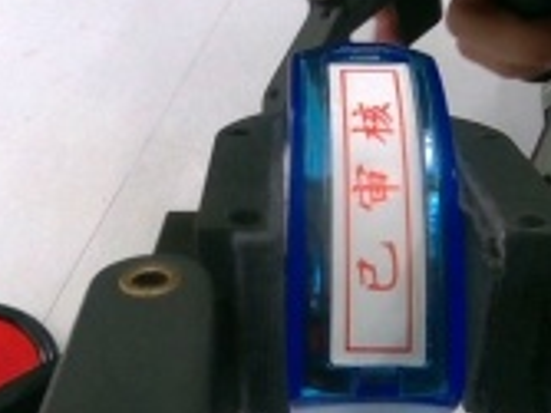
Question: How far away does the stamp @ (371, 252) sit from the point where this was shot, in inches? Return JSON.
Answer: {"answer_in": 3.7}

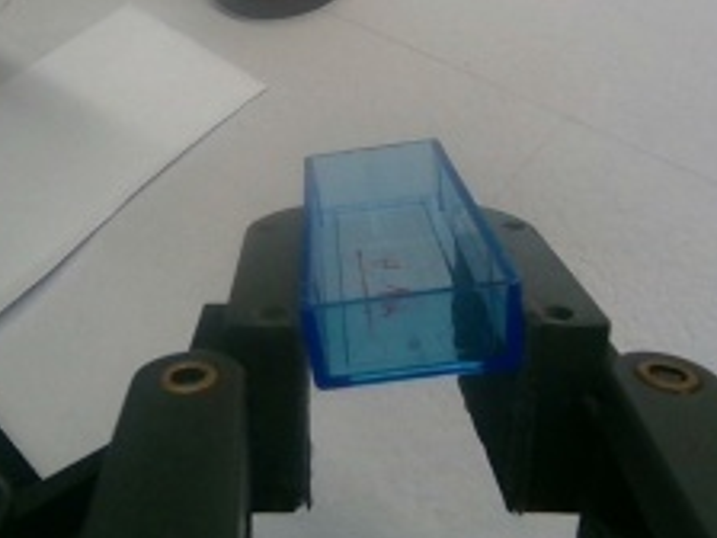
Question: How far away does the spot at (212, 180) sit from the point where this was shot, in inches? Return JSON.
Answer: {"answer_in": 9.8}

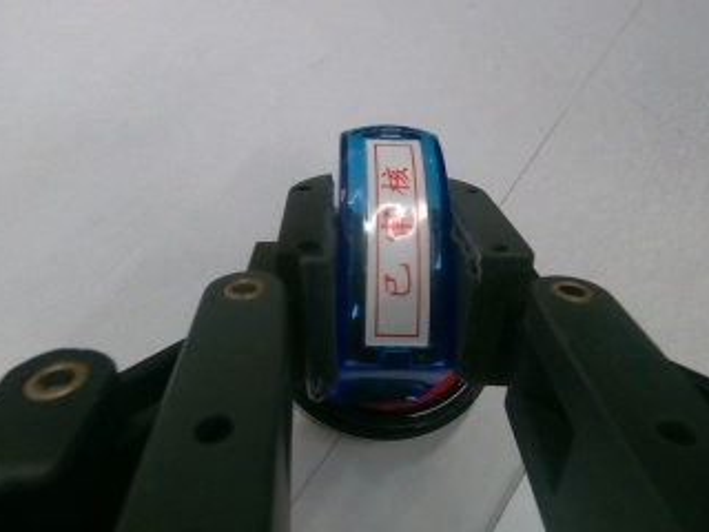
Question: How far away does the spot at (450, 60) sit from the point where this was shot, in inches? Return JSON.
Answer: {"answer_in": 7.7}

